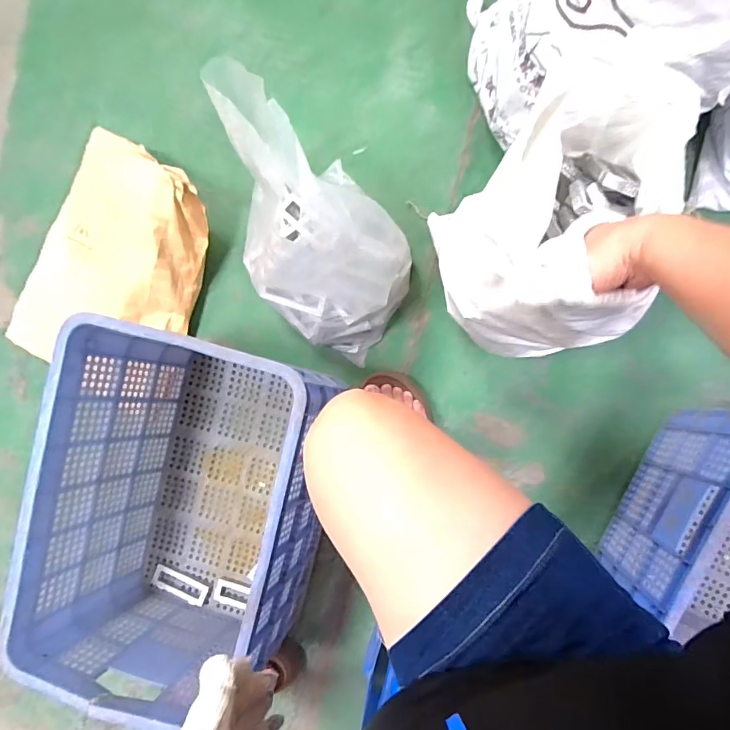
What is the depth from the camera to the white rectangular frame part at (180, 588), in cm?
90.4
